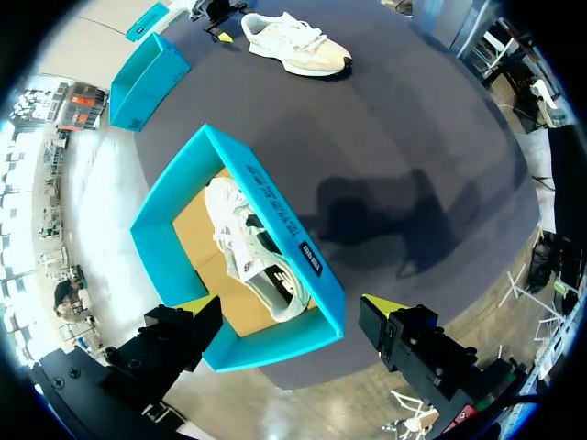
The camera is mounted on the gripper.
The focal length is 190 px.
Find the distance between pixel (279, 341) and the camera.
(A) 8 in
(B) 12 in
(B)
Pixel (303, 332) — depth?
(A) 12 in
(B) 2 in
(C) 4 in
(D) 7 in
(A)
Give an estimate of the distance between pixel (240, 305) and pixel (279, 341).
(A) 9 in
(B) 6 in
(B)
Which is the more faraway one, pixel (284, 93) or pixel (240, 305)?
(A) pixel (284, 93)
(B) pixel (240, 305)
(B)
